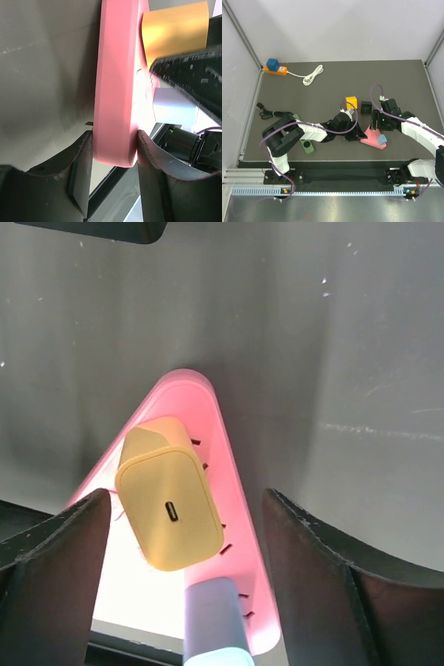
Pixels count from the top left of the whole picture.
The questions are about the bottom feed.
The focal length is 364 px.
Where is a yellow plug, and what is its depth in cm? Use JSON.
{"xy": [169, 503], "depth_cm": 12.3}
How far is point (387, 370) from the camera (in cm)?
15.4
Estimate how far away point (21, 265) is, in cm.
17.6
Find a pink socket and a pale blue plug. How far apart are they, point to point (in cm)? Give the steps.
Pink socket: pixel (187, 393), depth ≈ 14.7 cm
Pale blue plug: pixel (218, 624), depth ≈ 15.2 cm
Offset in the image plane ≈ 9.7 cm
Depth offset = 15.2 - 14.7 = 0.5 cm
Total distance = √(offset in the image plane² + depth offset²) = √(9.7² + 0.5²) = 9.7 cm
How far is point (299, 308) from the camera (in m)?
0.154
